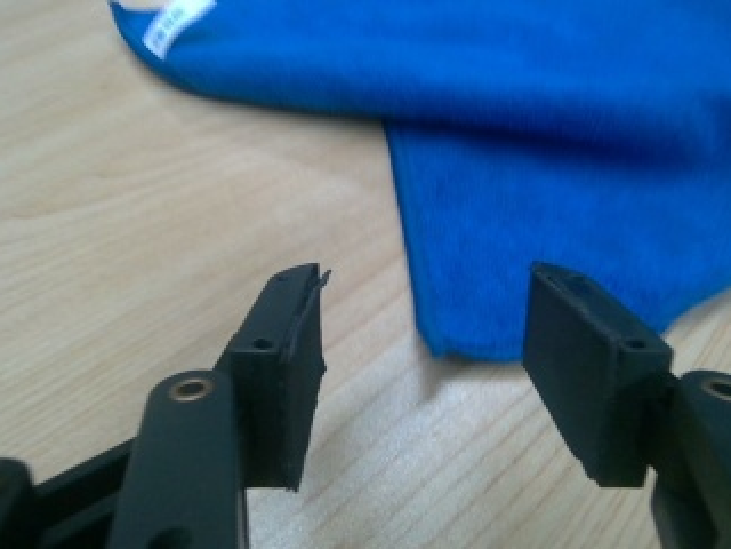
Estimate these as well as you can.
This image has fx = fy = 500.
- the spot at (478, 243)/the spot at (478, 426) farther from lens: The spot at (478, 243)
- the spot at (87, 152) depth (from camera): 19.0 cm
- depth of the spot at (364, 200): 17.3 cm
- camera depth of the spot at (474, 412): 13.0 cm
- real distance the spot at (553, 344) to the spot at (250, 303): 9.3 cm
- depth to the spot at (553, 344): 8.7 cm
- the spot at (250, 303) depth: 15.0 cm
